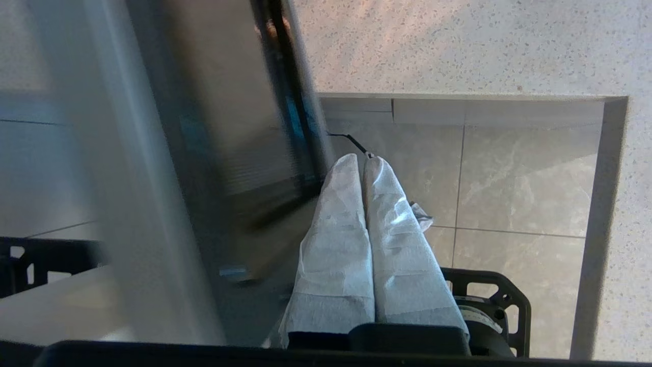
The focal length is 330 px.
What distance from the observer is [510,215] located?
108.1 cm

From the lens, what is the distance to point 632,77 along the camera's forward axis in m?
0.301

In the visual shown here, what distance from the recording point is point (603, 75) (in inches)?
11.97

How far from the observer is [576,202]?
1.026 m

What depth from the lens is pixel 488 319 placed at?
1.199 feet

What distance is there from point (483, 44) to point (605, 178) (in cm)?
18.4

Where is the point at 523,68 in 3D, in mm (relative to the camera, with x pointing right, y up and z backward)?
(191, 114, -316)

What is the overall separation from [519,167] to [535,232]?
22.4 cm

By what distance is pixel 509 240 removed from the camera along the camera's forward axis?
1.096m

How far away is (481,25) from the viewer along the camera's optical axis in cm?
32.0

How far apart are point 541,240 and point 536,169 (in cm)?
24.1

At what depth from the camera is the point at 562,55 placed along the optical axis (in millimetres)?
307

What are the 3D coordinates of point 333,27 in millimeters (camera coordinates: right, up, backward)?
(6, 164, -341)

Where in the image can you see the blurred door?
(229,142)

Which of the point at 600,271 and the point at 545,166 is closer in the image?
the point at 600,271

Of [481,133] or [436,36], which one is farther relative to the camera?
[481,133]

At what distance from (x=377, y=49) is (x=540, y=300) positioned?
1156 millimetres
